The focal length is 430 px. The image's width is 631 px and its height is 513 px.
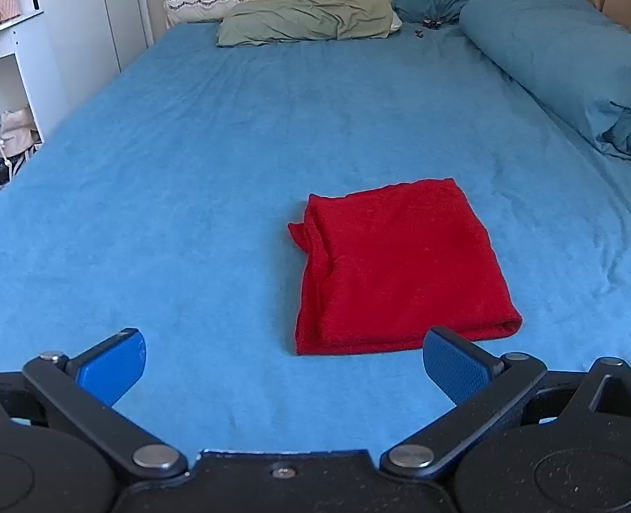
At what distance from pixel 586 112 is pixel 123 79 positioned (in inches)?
47.23

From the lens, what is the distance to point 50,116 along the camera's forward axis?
3.381 feet

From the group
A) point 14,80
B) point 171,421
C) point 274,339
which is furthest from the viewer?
point 14,80

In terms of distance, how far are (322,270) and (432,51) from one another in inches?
40.03

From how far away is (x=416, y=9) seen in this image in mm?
1492

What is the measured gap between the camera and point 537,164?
0.676 meters

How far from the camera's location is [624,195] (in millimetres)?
596

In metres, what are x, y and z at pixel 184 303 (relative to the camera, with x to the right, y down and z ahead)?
(-0.147, 0.054, 0.472)

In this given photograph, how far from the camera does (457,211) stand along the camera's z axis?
56.2 centimetres

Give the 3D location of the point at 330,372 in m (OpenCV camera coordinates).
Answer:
(0.015, 0.111, 0.405)

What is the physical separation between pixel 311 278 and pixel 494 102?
0.672 meters

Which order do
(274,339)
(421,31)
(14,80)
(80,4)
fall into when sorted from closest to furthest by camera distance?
(274,339), (14,80), (80,4), (421,31)

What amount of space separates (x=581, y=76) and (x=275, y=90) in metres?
0.698

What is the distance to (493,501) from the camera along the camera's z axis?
52mm

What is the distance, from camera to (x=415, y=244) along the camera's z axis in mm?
537

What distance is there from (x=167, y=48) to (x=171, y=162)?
885 mm

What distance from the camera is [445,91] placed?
943mm

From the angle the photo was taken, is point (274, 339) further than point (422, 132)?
No

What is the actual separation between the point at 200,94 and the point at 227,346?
2.498 feet

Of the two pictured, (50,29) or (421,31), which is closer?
(50,29)

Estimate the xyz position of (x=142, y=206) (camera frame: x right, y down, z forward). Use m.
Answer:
(-0.264, -0.075, 0.623)

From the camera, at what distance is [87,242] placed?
55.7 cm

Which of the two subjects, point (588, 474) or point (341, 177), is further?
point (341, 177)
